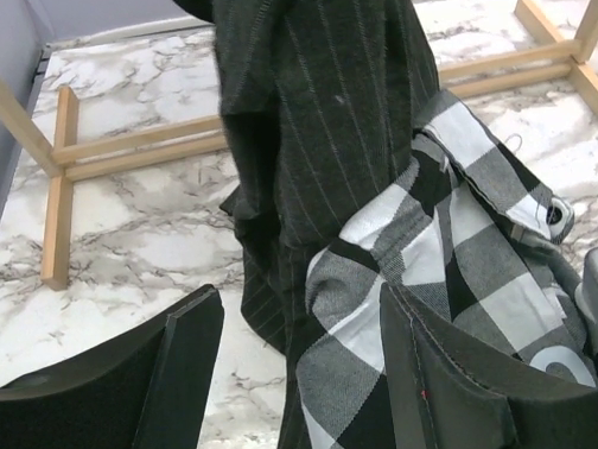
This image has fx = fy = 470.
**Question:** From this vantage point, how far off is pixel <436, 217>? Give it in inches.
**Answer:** About 9.3 inches from the camera.

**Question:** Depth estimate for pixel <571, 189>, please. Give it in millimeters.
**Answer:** Roughly 449 millimeters.

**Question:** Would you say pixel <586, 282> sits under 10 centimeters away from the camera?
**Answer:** no

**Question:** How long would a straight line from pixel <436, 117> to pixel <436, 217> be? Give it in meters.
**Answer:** About 0.087 meters.

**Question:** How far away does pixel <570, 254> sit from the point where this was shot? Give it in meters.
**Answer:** Maybe 0.411 meters.

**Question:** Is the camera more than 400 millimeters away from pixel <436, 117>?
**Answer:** no

